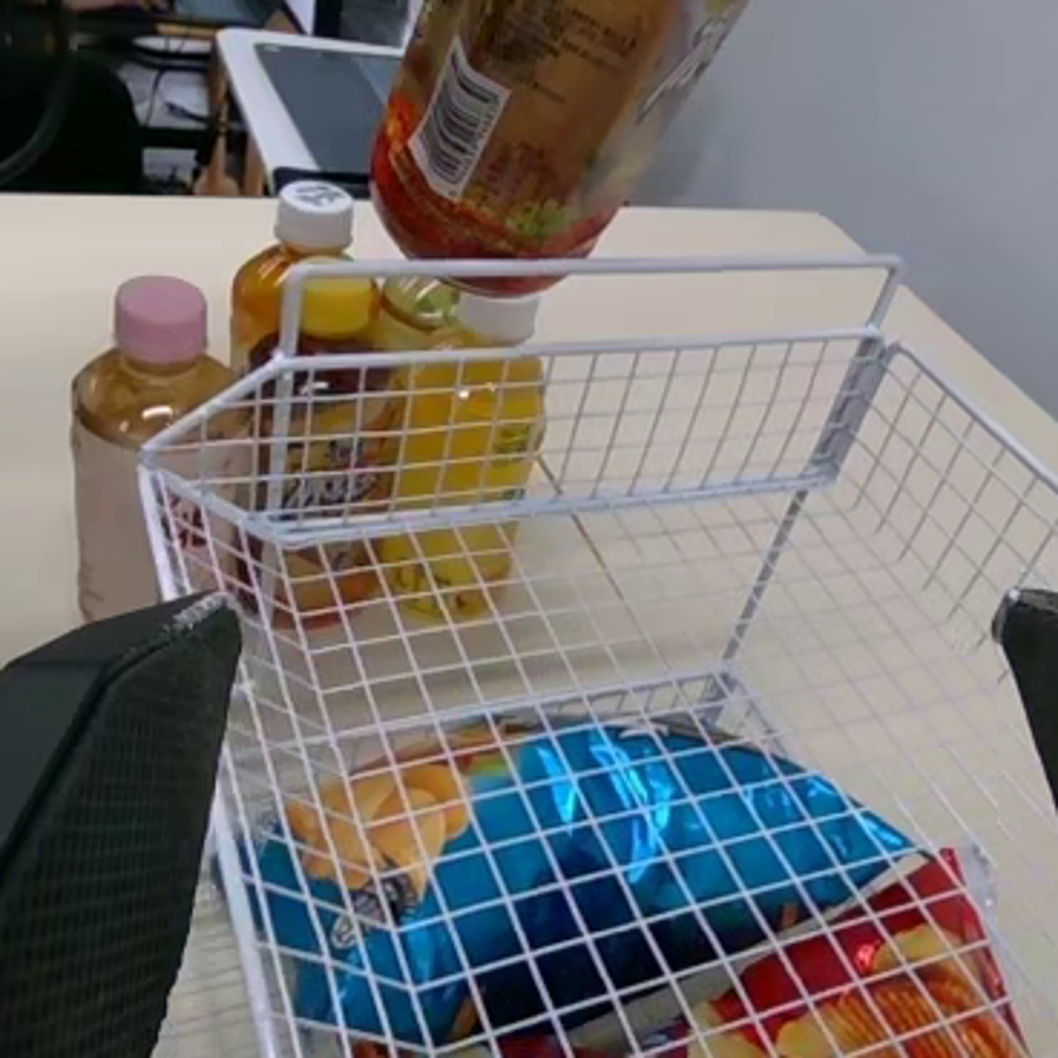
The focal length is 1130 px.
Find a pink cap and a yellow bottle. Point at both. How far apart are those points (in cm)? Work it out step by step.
Pink cap: at (156, 309), depth ≈ 37.1 cm
Yellow bottle: at (311, 208), depth ≈ 44.3 cm
Gap across the image ≈ 6.5 cm
Depth gap = 44.3 - 37.1 = 7.2 cm
Total distance = sqrt(gap across the image^2 + depth gap^2) = sqrt(6.5^2 + 7.2^2) = 9.7 cm
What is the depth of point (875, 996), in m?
0.320
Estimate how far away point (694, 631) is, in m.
0.525
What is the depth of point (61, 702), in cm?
7.1
